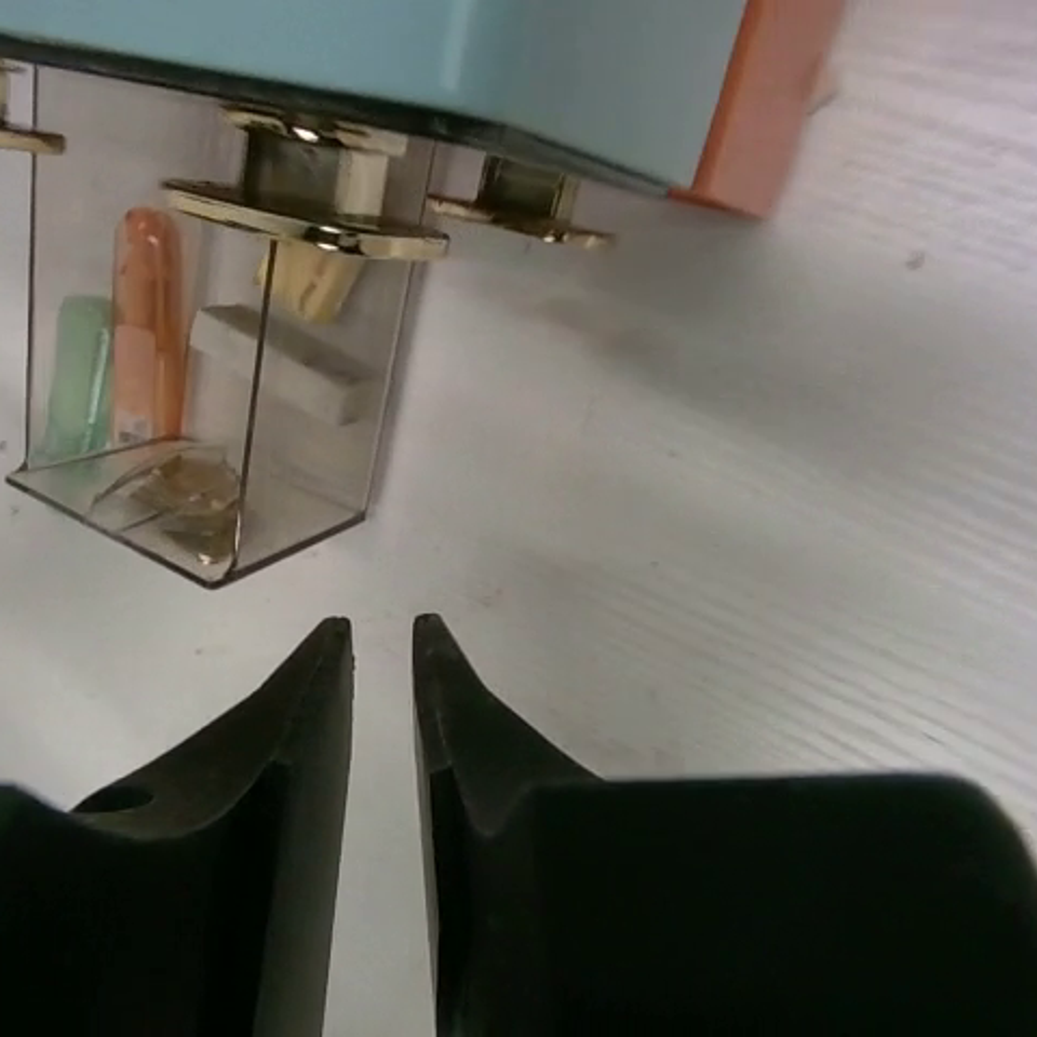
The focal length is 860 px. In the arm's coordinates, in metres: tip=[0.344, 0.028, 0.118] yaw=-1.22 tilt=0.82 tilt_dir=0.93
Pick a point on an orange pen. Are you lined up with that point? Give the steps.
Orange pen: pixel (145, 387)
Spot straight below the gripper: (575, 529)
Gap right in the picture ≈ -0.145 m
Gap up in the picture ≈ 0.036 m
Picture right, in the arm's axes = (cos(yaw), sin(yaw)) = (cos(-1.22), sin(-1.22)) = (0.344, -0.939)
Picture up, in the arm's axes = (-sin(yaw), cos(yaw)) = (0.939, 0.344)
Move = gap right * picture right + gap up * picture up = -0.145 * (0.344, -0.939) + 0.036 * (0.939, 0.344) = (-0.016, 0.149) m
Goal = tip + move = (0.344, 0.028) + (-0.016, 0.149) = (0.328, 0.177) m
Distance to move = sqrt((-0.016)^2 + 0.149^2) = 0.150 m
Lined up (within 0.02 m)? 0.150 >= 0.02, so no
